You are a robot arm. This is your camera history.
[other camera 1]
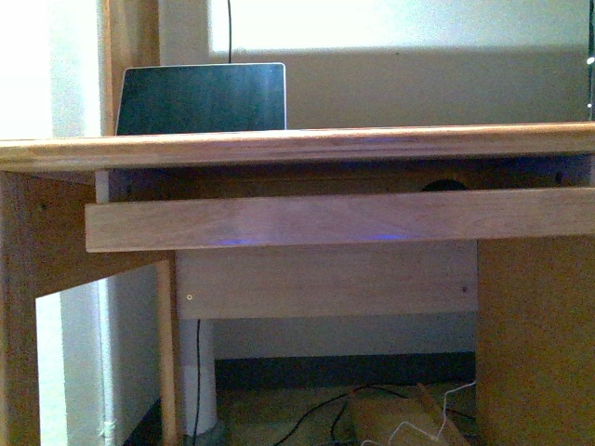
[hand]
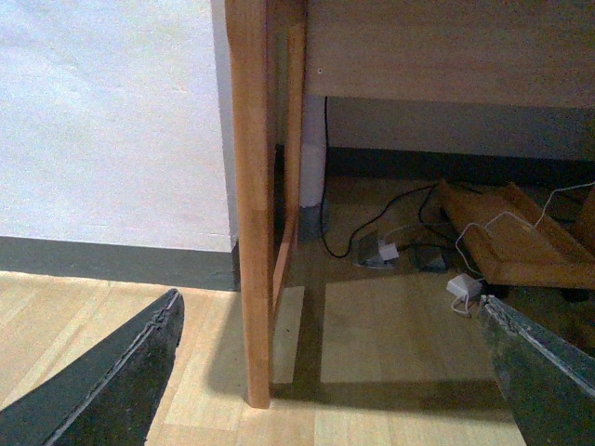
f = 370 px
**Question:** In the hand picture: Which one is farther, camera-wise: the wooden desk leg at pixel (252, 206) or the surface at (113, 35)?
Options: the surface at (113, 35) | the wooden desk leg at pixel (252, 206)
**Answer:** the surface at (113, 35)

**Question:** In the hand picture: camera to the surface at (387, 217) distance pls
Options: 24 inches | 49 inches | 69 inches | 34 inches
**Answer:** 49 inches

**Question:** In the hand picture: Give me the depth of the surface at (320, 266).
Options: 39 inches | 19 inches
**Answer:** 39 inches

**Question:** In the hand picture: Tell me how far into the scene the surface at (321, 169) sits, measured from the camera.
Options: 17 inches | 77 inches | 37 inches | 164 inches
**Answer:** 37 inches

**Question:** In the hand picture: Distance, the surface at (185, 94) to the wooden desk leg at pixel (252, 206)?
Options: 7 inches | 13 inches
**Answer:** 13 inches

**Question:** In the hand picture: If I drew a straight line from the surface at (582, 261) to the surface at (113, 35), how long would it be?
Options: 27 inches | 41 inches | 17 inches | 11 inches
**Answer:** 41 inches

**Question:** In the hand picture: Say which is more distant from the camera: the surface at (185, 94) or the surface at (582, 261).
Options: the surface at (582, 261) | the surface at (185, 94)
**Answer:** the surface at (582, 261)

